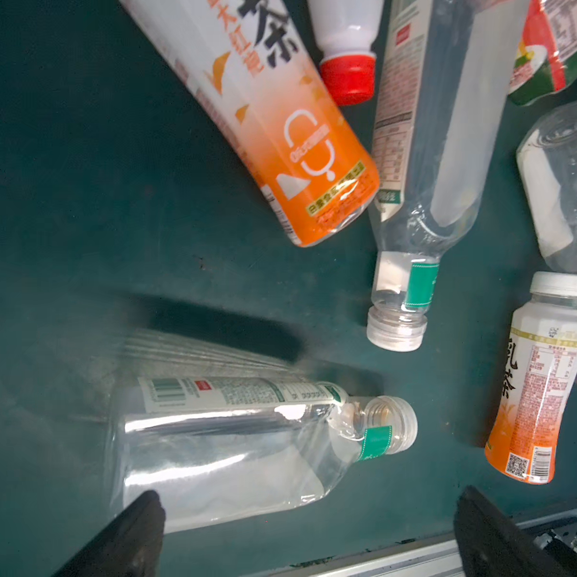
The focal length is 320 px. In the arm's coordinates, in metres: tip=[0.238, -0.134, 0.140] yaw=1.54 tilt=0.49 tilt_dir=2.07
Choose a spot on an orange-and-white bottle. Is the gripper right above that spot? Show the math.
Orange-and-white bottle: at (232, 49)
Spot straight below the gripper: (235, 375)
Gap right in the image ≈ 0.002 m
Gap up in the image ≈ 0.138 m
Image right, in the arm's axes = (cos(yaw), sin(yaw)) = (cos(1.54), sin(1.54)) = (0.031, 1.000)
Image up, in the arm's axes = (-sin(yaw), cos(yaw)) = (-1.000, 0.031)
Move = gap right × image right + gap up × image up = 0.002 × (0.031, 1.000) + 0.138 × (-1.000, 0.031) = (-0.138, 0.006) m
Target = tip + move = (0.238, -0.134) + (-0.138, 0.006) = (0.100, -0.128) m
Length of the move = √((-0.138)² + 0.006²) = 0.138 m
Lined up (within 0.02 m)? 0.138 ≥ 0.02, so no
